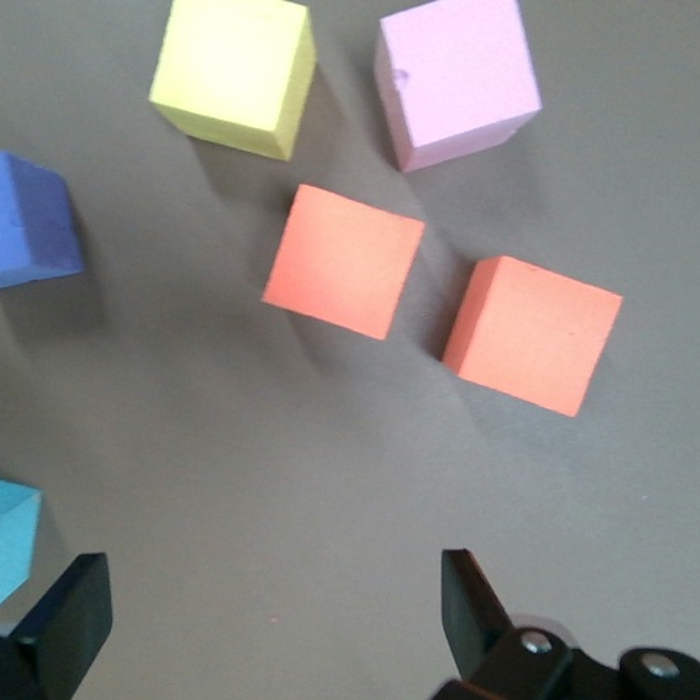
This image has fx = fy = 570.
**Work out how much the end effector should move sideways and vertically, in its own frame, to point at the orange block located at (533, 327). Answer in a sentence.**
Aligning the claw with the orange block located at (533, 327) in gripper coordinates takes 0.117 metres right and 0.059 metres up.

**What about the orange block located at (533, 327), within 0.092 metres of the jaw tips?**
no

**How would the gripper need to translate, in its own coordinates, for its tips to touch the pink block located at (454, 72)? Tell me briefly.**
Looks like 0.076 metres right, 0.176 metres up and 0.113 metres forward.

